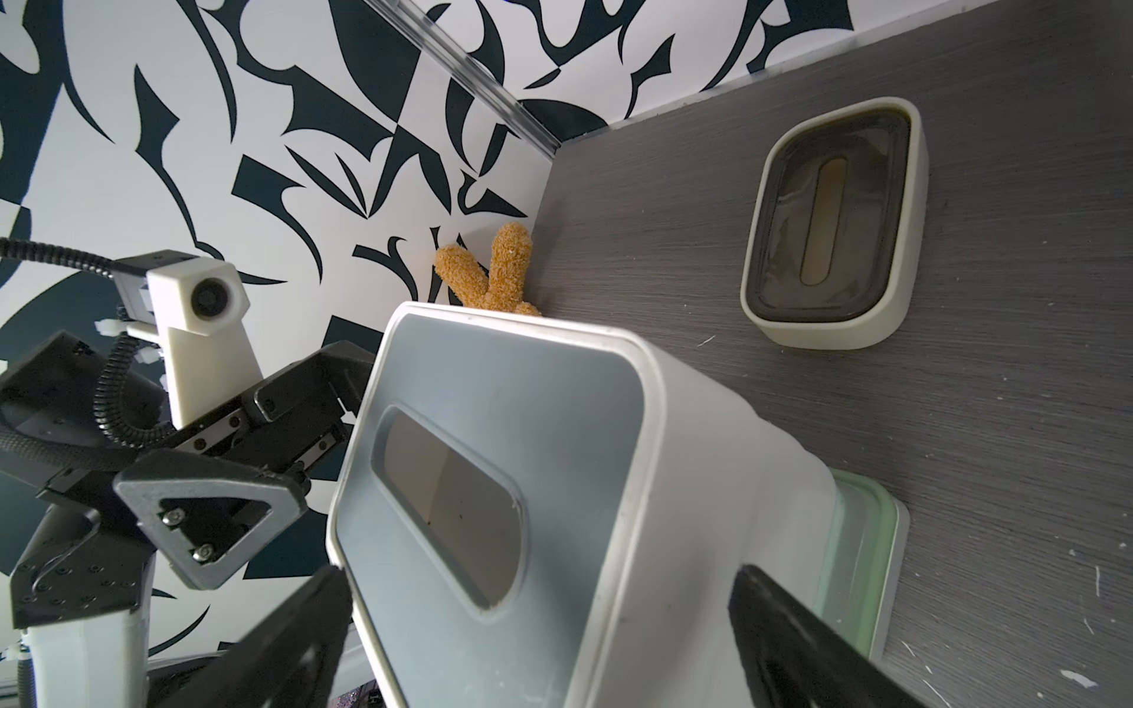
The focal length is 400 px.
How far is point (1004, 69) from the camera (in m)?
0.343
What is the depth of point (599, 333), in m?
0.108
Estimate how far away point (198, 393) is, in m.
0.220
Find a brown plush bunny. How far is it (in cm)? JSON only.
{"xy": [493, 291], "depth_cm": 70.1}
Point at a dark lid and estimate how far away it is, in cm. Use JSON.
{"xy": [828, 219], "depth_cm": 35.2}
